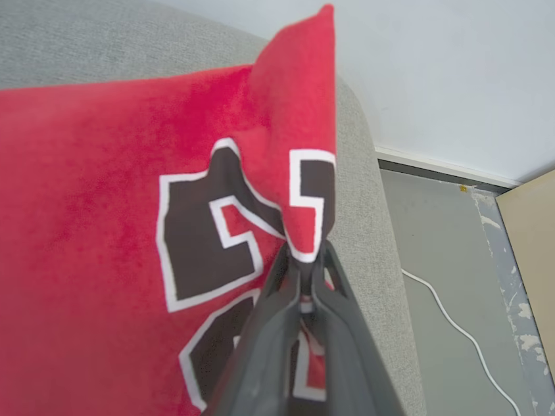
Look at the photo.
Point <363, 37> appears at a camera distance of 47.7 centimetres.
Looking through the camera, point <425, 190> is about 87.1 centimetres away.
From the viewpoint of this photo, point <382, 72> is 53.5 centimetres away.
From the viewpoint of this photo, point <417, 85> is 56.0 centimetres away.
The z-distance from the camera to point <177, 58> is 26.2 centimetres.
